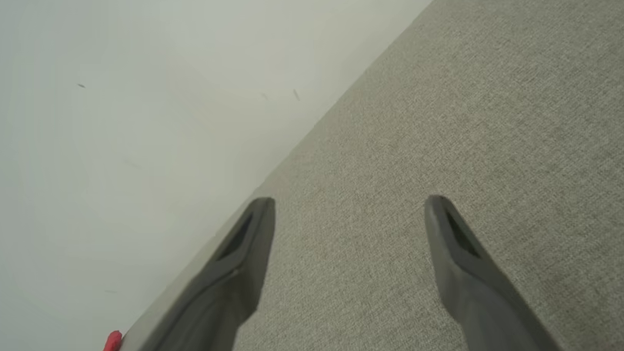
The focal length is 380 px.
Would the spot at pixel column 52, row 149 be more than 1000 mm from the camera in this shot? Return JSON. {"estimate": false}
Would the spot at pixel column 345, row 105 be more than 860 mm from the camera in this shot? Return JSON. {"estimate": false}
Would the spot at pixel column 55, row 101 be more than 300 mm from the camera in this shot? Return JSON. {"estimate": true}
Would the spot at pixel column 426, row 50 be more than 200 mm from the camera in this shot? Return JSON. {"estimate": true}
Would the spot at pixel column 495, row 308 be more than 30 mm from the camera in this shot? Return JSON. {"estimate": true}
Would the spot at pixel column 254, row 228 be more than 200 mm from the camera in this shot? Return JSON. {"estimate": false}
